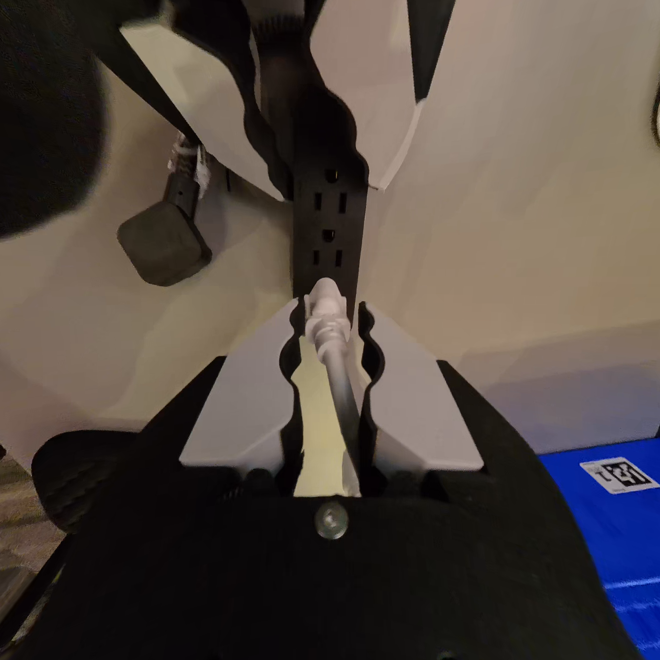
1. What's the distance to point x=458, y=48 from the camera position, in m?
0.14 m, roughly.
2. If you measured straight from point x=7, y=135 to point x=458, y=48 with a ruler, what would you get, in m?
Straight line: 0.21 m.
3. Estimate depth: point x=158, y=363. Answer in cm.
About 21 cm from the camera.
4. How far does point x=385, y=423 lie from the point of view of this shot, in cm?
The depth is 7 cm.
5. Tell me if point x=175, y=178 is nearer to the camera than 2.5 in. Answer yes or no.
no
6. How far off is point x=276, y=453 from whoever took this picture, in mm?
69 mm.
